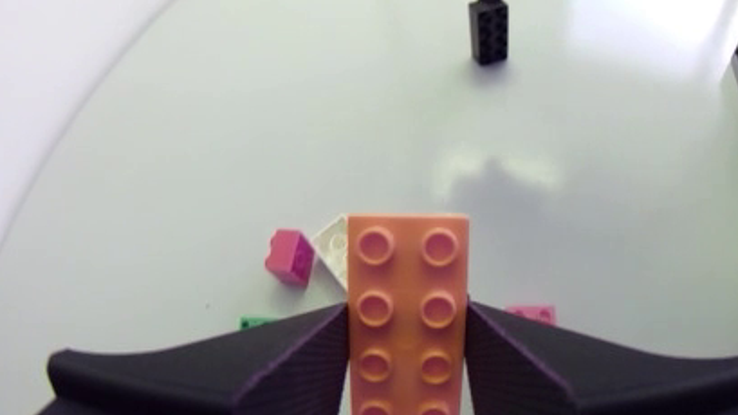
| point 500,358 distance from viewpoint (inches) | 2.8 |
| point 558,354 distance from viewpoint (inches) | 2.2 |
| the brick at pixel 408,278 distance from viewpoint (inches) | 4.1 |
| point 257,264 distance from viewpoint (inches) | 12.2 |
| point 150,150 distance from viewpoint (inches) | 16.4 |
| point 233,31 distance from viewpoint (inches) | 19.7 |
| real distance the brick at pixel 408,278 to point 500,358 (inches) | 1.4 |
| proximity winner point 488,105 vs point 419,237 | point 419,237 |
